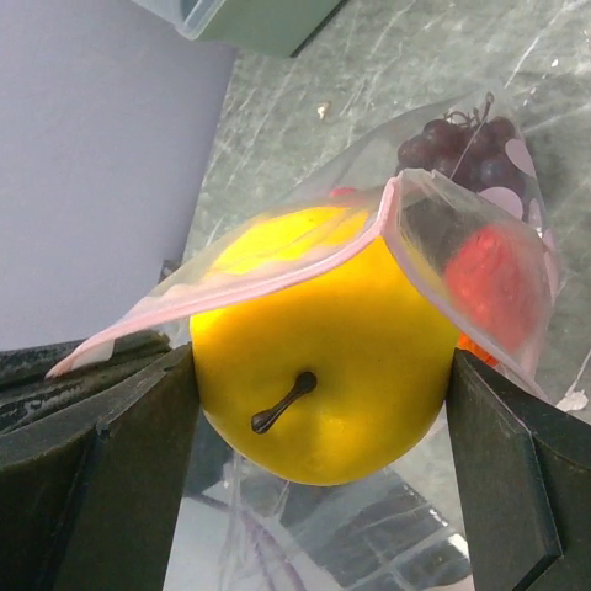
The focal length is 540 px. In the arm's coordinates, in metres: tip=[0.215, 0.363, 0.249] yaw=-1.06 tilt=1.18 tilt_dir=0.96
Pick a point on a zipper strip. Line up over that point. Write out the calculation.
Zipper strip: pixel (235, 288)
Where the gripper would land: (327, 360)
Gap right in the image ≈ 0.004 m
Gap up in the image ≈ 0.017 m
Image right, in the arm's axes = (cos(yaw), sin(yaw)) = (cos(-1.06), sin(-1.06)) = (0.489, -0.872)
Image up, in the arm's axes = (-sin(yaw), cos(yaw)) = (0.872, 0.489)
Move = gap right × image right + gap up × image up = 0.004 × (0.489, -0.872) + 0.017 × (0.872, 0.489) = (0.017, 0.005) m
New position = tip + move = (0.215, 0.363) + (0.017, 0.005) = (0.232, 0.368) m
Length of the move = √(0.017² + 0.005²) = 0.018 m
Lined up to begin with (within 0.02 m)? 0.018 < 0.02, so yes
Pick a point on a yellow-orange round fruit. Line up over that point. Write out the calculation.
Yellow-orange round fruit: pixel (334, 334)
Where the gripper would land: (327, 360)
Gap right in the image ≈ 0.017 m
Gap up in the image ≈ 0.006 m
Image right, in the arm's axes = (cos(yaw), sin(yaw)) = (cos(-1.06), sin(-1.06)) = (0.489, -0.872)
Image up, in the arm's axes = (-sin(yaw), cos(yaw)) = (0.872, 0.489)
Move = gap right × image right + gap up × image up = 0.017 × (0.489, -0.872) + 0.006 × (0.872, 0.489) = (0.014, -0.012) m
New position = tip + move = (0.215, 0.363) + (0.014, -0.012) = (0.229, 0.351) m
Length of the move = √(0.014² + (-0.012)²) = 0.018 m
Lined up to begin with (within 0.02 m)? 0.018 < 0.02, so yes
